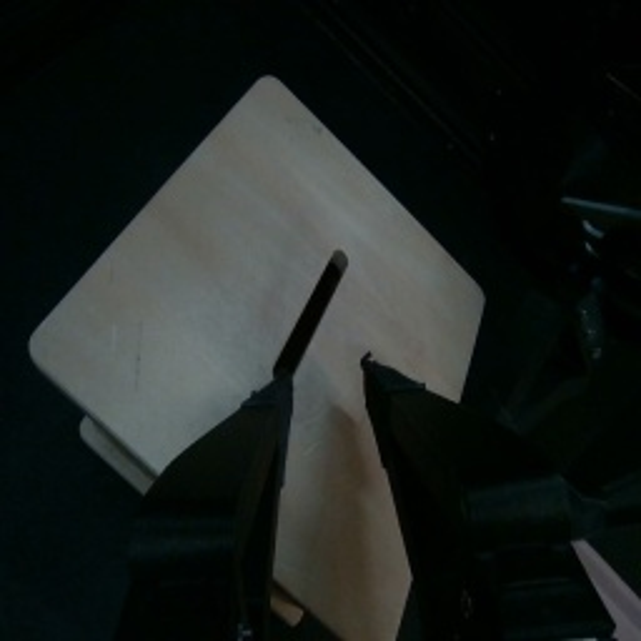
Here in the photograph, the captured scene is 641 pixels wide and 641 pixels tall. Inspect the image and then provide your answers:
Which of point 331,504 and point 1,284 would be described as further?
point 1,284

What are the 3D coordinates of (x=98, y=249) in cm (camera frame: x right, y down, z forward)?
(-15.2, -3.8, 26.6)

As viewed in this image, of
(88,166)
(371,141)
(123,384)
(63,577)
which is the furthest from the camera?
(371,141)

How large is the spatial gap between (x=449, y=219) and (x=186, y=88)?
10.72 inches

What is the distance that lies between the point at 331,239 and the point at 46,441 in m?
0.182

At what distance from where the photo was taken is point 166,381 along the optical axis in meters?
0.147

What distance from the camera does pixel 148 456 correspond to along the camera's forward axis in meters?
0.137

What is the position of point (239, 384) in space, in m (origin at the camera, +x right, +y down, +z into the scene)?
(-0.033, 0.018, 0.157)

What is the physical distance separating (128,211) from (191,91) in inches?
4.29

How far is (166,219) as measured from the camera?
0.166m

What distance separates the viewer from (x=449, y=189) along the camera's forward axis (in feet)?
1.424

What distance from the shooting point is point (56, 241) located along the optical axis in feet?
0.844

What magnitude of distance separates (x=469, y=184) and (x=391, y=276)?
298 millimetres

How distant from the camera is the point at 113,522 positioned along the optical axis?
21.9 centimetres

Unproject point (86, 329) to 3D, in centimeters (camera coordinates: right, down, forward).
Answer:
(-8.5, 0.2, 14.1)

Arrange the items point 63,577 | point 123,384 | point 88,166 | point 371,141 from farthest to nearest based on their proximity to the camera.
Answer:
point 371,141 > point 88,166 > point 63,577 > point 123,384

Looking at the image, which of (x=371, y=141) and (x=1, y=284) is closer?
(x=1, y=284)

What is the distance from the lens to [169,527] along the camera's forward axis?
0.230ft

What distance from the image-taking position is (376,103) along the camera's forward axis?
0.439 metres

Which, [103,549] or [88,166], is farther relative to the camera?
[88,166]

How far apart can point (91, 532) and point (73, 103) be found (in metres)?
0.233

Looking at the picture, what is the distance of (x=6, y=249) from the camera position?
0.803ft

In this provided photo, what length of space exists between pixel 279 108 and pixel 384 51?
0.306 m
